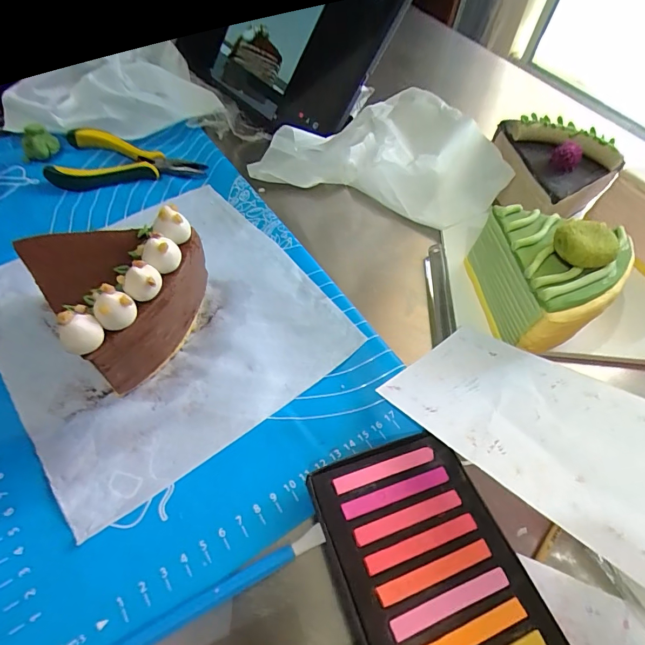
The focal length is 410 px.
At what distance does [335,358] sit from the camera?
25.6 centimetres

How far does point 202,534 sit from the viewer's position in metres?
0.202

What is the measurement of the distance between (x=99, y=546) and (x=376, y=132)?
31.9cm

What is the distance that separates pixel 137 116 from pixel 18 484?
0.304 meters

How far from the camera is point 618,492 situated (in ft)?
0.540

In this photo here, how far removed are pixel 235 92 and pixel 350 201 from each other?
0.175 meters

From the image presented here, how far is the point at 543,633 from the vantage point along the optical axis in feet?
0.569

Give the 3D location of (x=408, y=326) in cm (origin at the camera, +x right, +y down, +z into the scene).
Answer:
(9.5, 0.4, 45.2)

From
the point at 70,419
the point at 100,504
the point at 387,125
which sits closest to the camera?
the point at 100,504

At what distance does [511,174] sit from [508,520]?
0.818 ft

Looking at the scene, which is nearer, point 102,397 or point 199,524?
point 199,524

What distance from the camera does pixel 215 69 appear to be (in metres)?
0.413

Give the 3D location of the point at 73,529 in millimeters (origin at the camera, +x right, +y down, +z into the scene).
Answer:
(-122, 101, 199)

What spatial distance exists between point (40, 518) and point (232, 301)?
0.511 feet

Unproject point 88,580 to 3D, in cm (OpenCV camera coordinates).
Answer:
(-10.8, 11.9, 18.9)

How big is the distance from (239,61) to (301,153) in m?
0.147

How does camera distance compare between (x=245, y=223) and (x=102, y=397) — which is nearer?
(x=102, y=397)

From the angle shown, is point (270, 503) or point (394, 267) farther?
point (394, 267)

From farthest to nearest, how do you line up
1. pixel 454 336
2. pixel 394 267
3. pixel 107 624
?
pixel 394 267 → pixel 454 336 → pixel 107 624

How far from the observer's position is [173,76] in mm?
371

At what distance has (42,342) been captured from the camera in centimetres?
25.1

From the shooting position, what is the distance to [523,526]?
21.7 cm

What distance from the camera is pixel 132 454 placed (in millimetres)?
220
